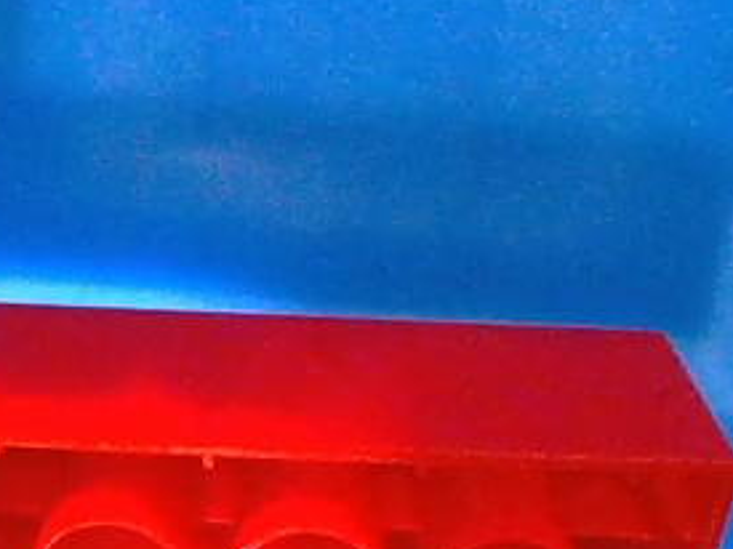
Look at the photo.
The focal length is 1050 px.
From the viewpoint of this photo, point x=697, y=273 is 173 mm away.
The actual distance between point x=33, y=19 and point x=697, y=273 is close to 113 mm.
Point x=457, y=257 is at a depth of 174 mm.
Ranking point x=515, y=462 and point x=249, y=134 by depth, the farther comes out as point x=249, y=134.
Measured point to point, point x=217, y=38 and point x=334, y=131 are 23 mm apart.
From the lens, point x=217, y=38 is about 161 mm away.
